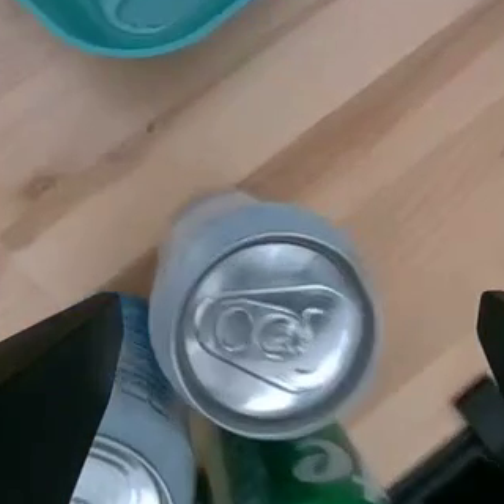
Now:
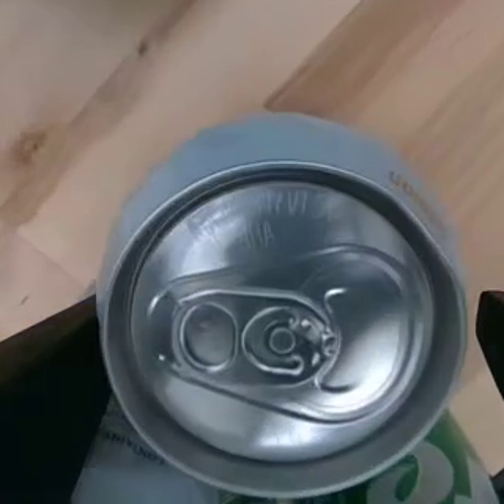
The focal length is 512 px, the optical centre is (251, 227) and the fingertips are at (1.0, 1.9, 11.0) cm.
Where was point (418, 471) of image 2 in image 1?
[328, 457]
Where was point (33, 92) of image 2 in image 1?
[53, 145]
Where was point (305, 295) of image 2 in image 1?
[294, 311]
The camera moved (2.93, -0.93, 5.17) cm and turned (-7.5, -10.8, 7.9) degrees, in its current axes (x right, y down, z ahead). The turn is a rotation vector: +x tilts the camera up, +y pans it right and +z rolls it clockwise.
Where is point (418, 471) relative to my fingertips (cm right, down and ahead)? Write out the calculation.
In image 1: (328, 457)
Lens distortion: small
Without the rotation = (328, 457) rotated by (7.5, 10.8, -7.9) degrees = (451, 371)
Parallax in y = 371 − 471 = -100 px
Pixels from centre = 371 − 227 = 144 px
Depth = (focal length × move down − pixels from centre × move ahead) ÷ parallax = (512 × (-0.93) − 144 × 5.17) ÷ (-100) = (-476.16 − 744.48) ÷ (-100) = -1220.64 ÷ (-100) = 12.2 cm
Right of the camera = (x − centre x) × depth ÷ focal length = (418 − 251) × 12.2 ÷ 512 = 4.0 cm
Down from the camera = (y − centre y) × depth ÷ focal length = (471 − 227) × 12.2 ÷ 512 = 5.8 cm
Offset = (right, down, depth) − fingertips = (4.0, 5.8, 12.2) − (1.0, 1.9, 11.0) = (3.0, 3.9, 1.2) cm
If I closed now, would that point be between the fingertips? no
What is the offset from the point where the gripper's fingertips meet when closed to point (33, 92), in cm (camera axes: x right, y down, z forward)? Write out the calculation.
In image 1: (53, 145)
Lens distortion: small
Without the rotation = (53, 145) rotated by (7.5, 10.8, -7.9) degrees = (140, 102)
Parallax in x = 140 − 33 = 107 px
Pixels from centre = 140 − 251 = -111 px
Depth = (focal length × move right − pixels from centre × move ahead) ÷ parallax = (512 × 2.93 − (-111) × 5.17) ÷ 107 = (1500.16 − (-573.87)) ÷ 107 = 2074.03 ÷ 107 = 19.4 cm
Right of the camera = (x − centre x) × depth ÷ focal length = (33 − 251) × 19.4 ÷ 512 = -8.3 cm
Down from the camera = (y − centre y) × depth ÷ focal length = (92 − 227) × 19.4 ÷ 512 = -5.1 cm
Offset = (right, down, depth) − fingertips = (-8.3, -5.1, 19.4) − (1.0, 1.9, 11.0) = (-9.3, -7.0, 8.4) cm
If I closed now, would that point be between the fingertips? no
